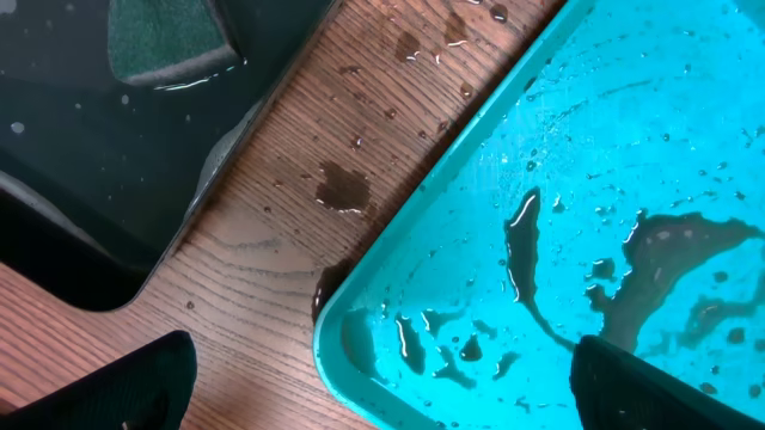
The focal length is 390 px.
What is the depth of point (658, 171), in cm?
20.2
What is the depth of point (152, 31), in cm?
16.6
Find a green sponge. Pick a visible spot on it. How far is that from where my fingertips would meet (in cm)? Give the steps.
Where the fingertips would meet: at (380, 353), depth ≈ 9.5 cm
Green sponge: at (161, 43), depth ≈ 16.6 cm
Ahead = object depth − fingertip depth = 16.6 − 9.5 = 7.1 cm
Right of the fingertips ≈ -9.5 cm
Down from the fingertips ≈ -10.8 cm
Straight-line distance = √(ahead² + right² + down²) = √(7.1² + (-9.5)² + (-10.8)²) = 16.0 cm
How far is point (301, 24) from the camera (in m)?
0.187
